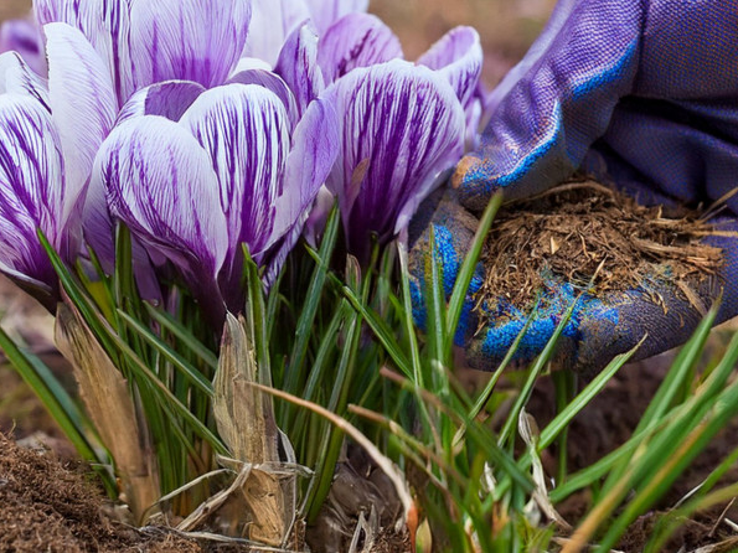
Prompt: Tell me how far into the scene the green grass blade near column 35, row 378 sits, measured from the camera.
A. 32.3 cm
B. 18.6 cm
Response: A

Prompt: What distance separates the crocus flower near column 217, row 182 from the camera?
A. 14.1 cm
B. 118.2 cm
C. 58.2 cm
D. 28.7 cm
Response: D

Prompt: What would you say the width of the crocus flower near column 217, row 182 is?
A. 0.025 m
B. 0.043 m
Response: B

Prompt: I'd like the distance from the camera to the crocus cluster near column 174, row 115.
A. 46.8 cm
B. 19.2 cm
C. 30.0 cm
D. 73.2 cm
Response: C

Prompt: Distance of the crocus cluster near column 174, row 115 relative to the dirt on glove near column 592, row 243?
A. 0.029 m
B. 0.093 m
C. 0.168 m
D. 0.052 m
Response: B

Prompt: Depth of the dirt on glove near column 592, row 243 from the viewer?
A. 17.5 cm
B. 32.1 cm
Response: B

